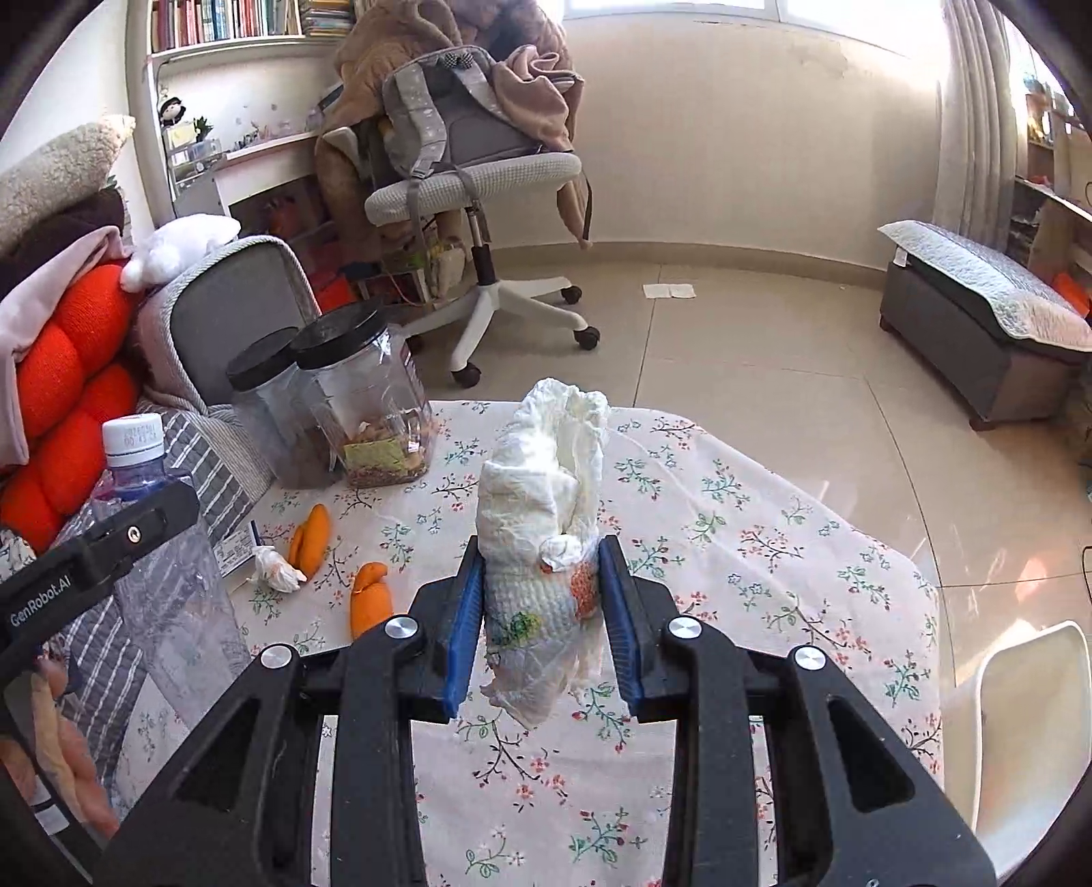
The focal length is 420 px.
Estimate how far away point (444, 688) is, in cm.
6.5
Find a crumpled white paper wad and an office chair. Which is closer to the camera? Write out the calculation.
Crumpled white paper wad: pixel (540, 540), depth ≈ 10.1 cm
Office chair: pixel (470, 203), depth ≈ 72.6 cm
Compare the depths: 10.1 < 72.6
Closer to the camera: crumpled white paper wad
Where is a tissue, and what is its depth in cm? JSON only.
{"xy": [274, 570], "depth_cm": 29.9}
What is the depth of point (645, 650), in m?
0.074
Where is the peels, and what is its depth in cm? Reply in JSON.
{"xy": [311, 540], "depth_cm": 33.3}
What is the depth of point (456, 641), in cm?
7.7
